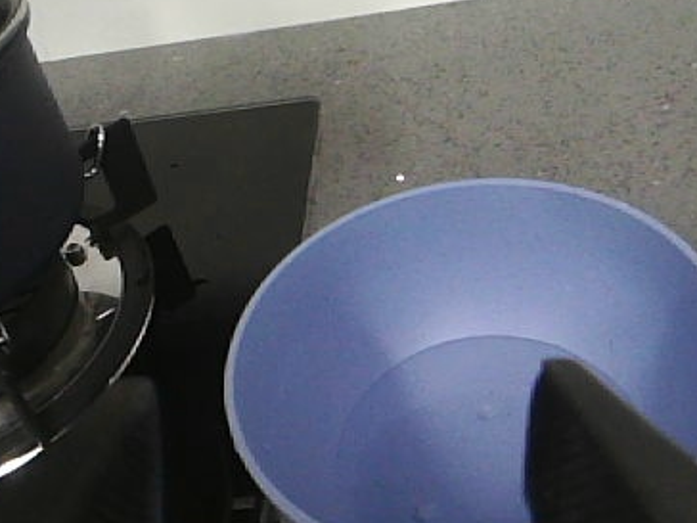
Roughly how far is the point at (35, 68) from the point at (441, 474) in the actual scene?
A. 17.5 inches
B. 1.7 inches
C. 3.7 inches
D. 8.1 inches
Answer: D
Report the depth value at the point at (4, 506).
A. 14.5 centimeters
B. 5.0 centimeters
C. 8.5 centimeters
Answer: C
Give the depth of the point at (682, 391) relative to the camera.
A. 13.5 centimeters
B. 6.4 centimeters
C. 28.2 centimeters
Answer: C
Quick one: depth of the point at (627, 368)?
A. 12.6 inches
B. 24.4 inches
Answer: A
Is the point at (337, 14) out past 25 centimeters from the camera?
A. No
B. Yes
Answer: B
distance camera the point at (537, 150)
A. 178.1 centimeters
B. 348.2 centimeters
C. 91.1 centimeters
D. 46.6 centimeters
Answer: D
